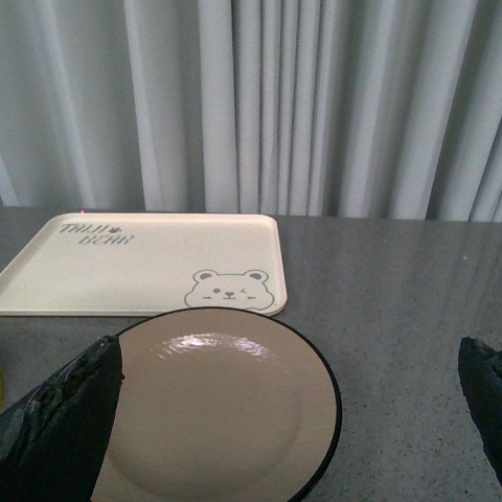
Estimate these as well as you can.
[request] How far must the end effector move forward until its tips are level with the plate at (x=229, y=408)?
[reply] 0.17 meters from the fingertips.
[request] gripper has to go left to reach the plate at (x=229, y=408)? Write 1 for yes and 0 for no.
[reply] 1
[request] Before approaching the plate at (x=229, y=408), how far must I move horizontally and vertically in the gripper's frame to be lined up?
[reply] Move 0.02 meters to the left and 0.23 meters down.
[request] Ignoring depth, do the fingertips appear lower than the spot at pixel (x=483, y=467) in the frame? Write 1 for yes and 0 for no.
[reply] 0.
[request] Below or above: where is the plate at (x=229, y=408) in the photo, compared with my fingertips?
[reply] The plate at (x=229, y=408) appears below the fingertips in the photo.
